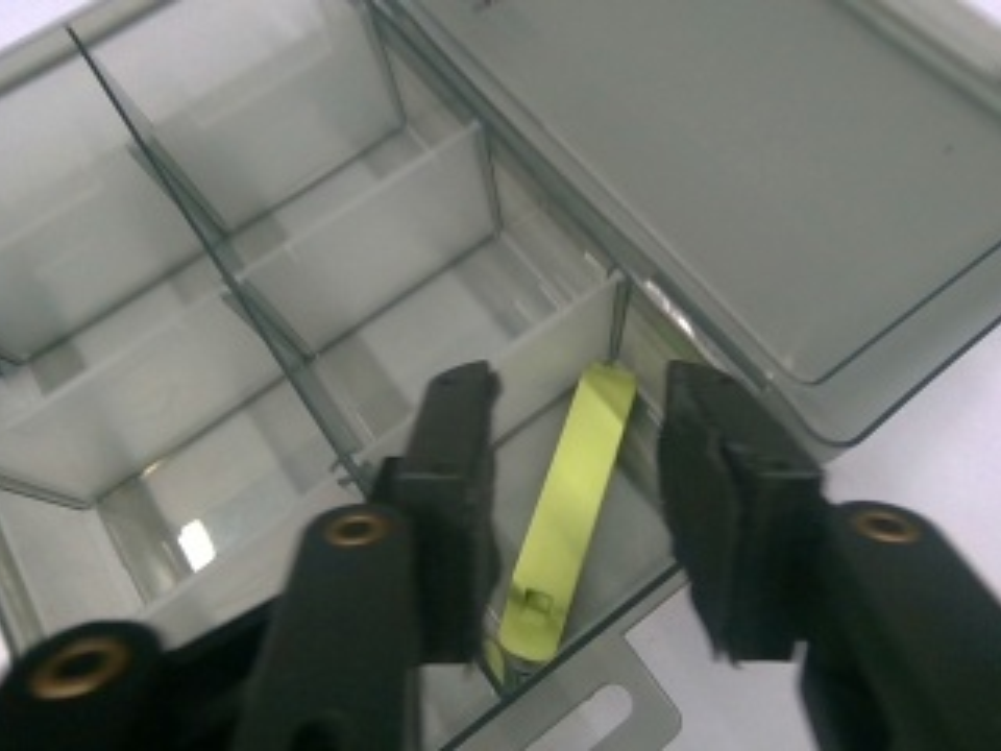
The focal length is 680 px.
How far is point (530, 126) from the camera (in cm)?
19.2
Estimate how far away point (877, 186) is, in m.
0.178
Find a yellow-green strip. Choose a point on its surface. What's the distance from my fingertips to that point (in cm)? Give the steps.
Where the fingertips would meet: at (571, 415), depth ≈ 11.2 cm
Yellow-green strip: at (567, 511), depth ≈ 14.7 cm
Ahead = object depth - fingertip depth = 14.7 - 11.2 = 3.5 cm
Right of the fingertips ≈ 0.2 cm
Down from the fingertips ≈ 2.3 cm
Straight-line distance = √(ahead² + right² + down²) = √(3.5² + 0.2² + 2.3²) = 4.2 cm
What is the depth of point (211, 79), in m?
0.200
